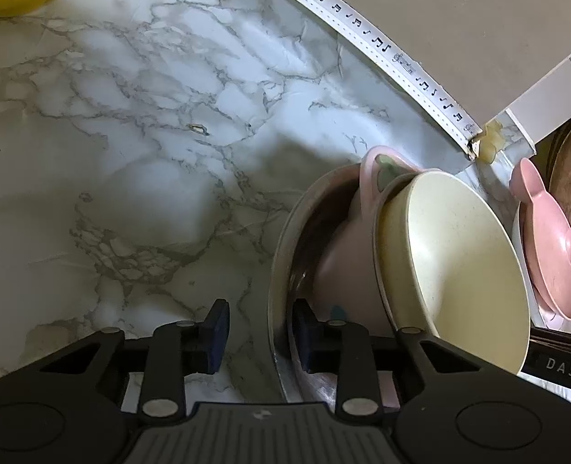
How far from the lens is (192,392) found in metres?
0.155

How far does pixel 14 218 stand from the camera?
0.141m

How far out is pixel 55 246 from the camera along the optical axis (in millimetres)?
148

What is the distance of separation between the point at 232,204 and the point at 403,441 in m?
0.175

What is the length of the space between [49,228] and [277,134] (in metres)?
0.170

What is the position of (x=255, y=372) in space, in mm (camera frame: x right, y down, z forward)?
(-15, 76, 173)

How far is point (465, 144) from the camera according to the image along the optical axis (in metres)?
0.275

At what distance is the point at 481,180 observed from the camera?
0.387m

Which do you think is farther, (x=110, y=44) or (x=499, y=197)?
(x=499, y=197)

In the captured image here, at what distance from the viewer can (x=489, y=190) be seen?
1.271 ft

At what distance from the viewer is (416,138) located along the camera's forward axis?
11.63 inches

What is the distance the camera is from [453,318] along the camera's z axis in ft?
0.577

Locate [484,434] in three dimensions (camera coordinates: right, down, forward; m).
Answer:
(0.038, 0.038, 0.048)

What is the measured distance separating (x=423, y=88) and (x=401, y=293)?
0.772 feet

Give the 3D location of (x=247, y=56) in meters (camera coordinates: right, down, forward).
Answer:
(-0.032, -0.154, 0.271)

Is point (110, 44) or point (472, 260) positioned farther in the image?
point (110, 44)

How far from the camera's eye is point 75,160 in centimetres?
16.9

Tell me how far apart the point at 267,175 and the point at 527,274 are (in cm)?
29.6

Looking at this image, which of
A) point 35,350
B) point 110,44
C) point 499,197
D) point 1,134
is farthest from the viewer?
point 499,197

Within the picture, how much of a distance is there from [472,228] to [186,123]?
0.629ft

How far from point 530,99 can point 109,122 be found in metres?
0.544

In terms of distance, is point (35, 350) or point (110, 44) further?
point (110, 44)

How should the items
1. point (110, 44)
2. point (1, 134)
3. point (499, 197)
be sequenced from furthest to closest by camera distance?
point (499, 197) → point (110, 44) → point (1, 134)
